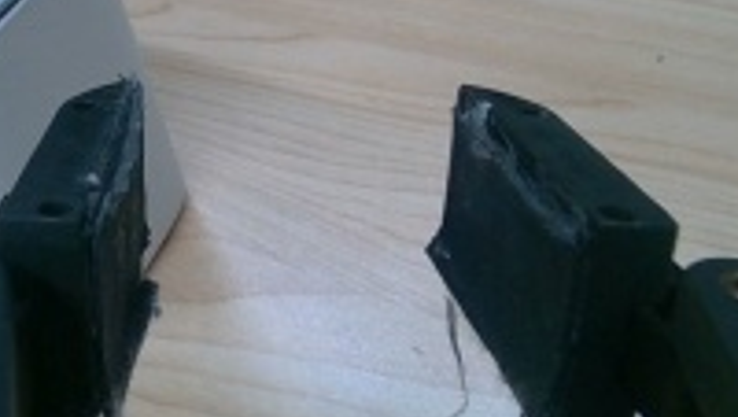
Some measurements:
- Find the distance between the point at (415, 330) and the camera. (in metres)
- About 0.230m.
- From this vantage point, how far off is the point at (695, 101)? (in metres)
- That's 0.270m.
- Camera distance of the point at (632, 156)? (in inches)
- 10.2in from the camera.
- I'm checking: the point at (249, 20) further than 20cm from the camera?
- yes
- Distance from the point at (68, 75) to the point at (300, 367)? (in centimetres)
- My estimate is 10.2cm.
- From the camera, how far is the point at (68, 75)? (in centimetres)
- About 17.7cm from the camera.
